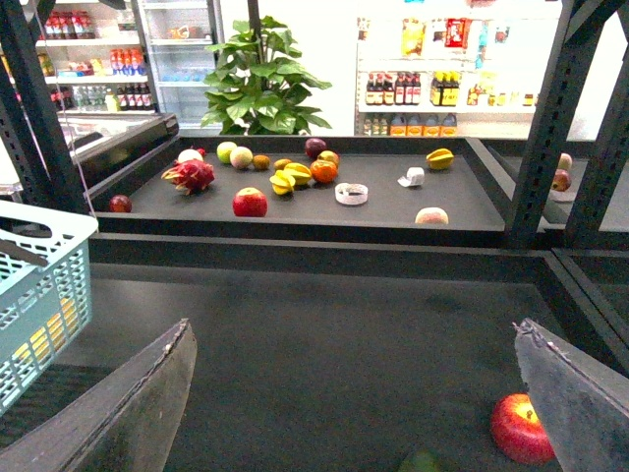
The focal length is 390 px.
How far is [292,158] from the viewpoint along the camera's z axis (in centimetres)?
150.1

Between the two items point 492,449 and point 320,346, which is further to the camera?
point 320,346

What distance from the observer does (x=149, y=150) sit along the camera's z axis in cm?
142.7

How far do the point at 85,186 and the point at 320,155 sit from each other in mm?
717

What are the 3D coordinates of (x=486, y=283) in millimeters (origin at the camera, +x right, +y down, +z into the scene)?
(352, 88, 797)

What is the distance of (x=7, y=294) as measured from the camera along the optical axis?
42.1cm

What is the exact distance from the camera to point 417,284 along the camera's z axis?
31.59 inches

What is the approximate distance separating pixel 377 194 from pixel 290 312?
22.32 inches

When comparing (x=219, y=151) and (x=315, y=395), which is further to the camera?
(x=219, y=151)

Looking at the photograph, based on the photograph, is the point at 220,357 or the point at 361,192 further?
the point at 361,192

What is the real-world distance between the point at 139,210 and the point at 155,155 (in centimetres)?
33.1

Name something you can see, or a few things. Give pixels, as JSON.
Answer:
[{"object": "fridge", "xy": [177, 43]}]

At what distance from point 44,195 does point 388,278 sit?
2.634 feet

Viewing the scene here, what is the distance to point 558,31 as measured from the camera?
61.7cm

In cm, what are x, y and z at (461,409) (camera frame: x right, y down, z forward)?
(21.0, 24.2, 55.6)

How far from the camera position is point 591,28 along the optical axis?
57.2 centimetres

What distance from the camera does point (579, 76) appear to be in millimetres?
633

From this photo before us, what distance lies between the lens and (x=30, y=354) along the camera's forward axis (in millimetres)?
496
